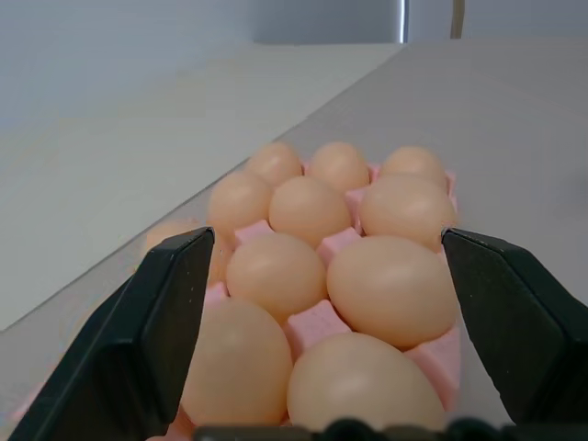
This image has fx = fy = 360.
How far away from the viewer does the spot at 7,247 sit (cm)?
26.8 cm
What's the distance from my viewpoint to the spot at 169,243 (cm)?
8.3 cm
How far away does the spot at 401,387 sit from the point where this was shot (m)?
0.098 m
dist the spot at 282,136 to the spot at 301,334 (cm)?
28.1 cm
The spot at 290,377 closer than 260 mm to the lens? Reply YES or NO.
YES
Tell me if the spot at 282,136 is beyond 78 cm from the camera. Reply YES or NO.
NO
